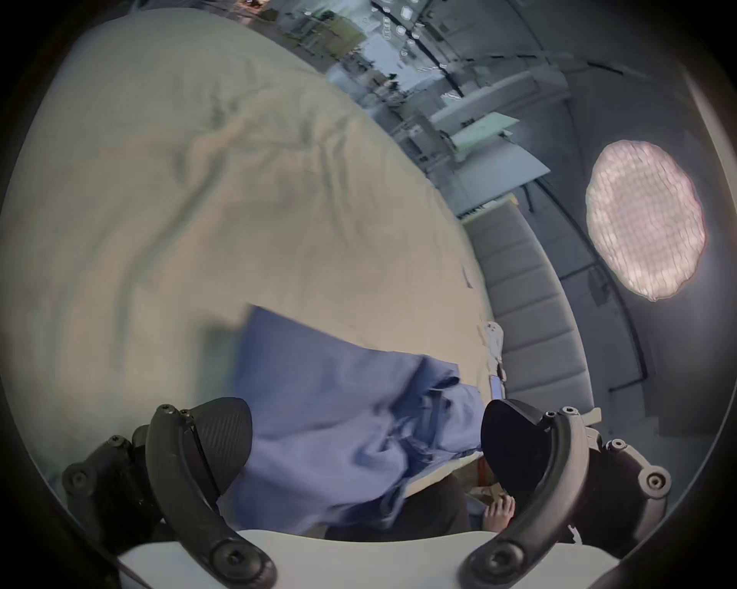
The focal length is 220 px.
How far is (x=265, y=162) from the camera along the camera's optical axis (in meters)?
0.20

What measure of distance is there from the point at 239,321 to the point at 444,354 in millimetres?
337

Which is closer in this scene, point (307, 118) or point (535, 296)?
point (307, 118)

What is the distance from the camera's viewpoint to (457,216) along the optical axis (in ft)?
8.80

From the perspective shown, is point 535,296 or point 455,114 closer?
point 535,296

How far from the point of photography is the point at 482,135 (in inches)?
108.90

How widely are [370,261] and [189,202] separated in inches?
8.65

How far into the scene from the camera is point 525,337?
2.384ft

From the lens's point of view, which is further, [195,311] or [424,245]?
[424,245]

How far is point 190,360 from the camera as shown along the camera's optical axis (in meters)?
0.10

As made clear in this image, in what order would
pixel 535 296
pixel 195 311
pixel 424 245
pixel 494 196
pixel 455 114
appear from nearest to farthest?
pixel 195 311
pixel 424 245
pixel 535 296
pixel 494 196
pixel 455 114

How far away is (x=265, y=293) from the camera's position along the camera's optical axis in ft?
0.51

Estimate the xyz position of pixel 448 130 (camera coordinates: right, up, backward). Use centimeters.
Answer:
(197.9, 411.2, -420.1)

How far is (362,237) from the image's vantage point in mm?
292

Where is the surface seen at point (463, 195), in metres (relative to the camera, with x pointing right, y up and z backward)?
(1.370, 1.449, -2.775)

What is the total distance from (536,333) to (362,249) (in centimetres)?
82.3

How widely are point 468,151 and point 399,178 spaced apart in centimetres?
361.4

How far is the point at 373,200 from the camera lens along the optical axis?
14.35 inches

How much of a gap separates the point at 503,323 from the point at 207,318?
0.98 metres

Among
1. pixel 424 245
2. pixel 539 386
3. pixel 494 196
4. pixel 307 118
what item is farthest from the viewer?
pixel 494 196

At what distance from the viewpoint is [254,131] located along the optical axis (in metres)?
0.20

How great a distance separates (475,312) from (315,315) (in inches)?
24.84

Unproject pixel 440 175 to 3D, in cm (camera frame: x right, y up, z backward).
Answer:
(130.5, 220.1, -349.9)
